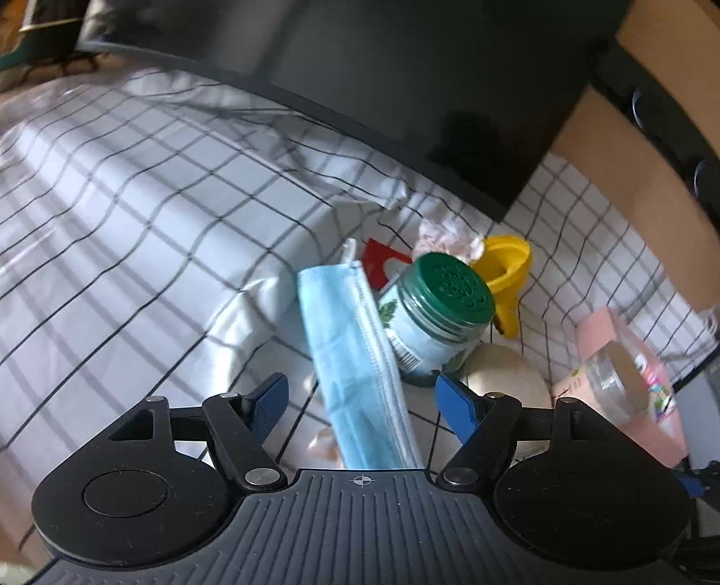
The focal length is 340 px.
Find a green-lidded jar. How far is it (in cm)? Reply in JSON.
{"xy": [438, 307], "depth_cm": 20.0}
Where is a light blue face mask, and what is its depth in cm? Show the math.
Location: (356, 370)
Endpoints: (318, 379), (394, 360)
Size in the image = √((394 − 318)² + (379 − 360)²) = 78 px
True size ≈ 4.7 cm
Depth = focal length × true size / size in the image = 340 × 4.7 / 78 = 20.5 cm
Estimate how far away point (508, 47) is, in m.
0.229
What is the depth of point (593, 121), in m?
0.337
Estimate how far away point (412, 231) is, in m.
0.383
